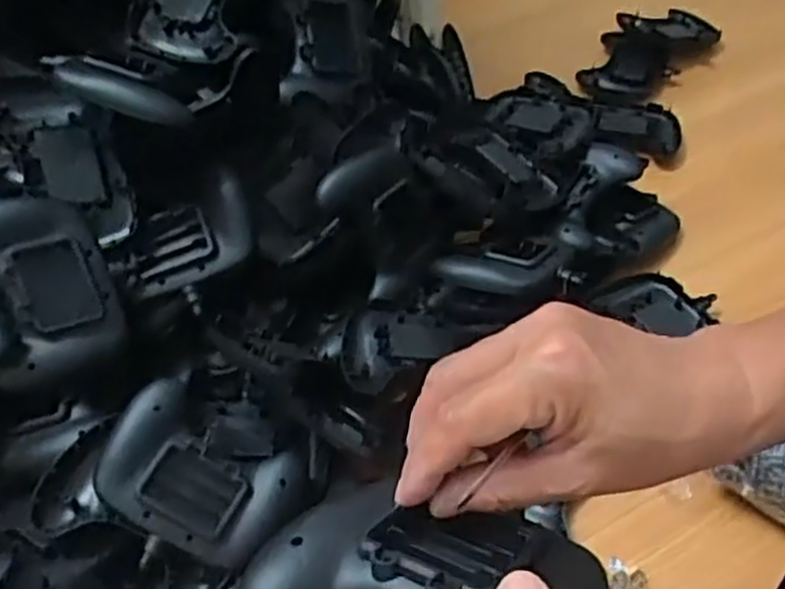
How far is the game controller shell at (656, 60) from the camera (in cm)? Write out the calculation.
Opposite edges: (584, 92), (694, 13)
True size ≈ 16.5 cm
Size in the image = √((694 - 584)² + (92 - 13)²) = 135 px
Focal length ≈ 800 px
Distance = focal length × true size / size in the image = 800 × 16.5 / 135 = 97.8 cm
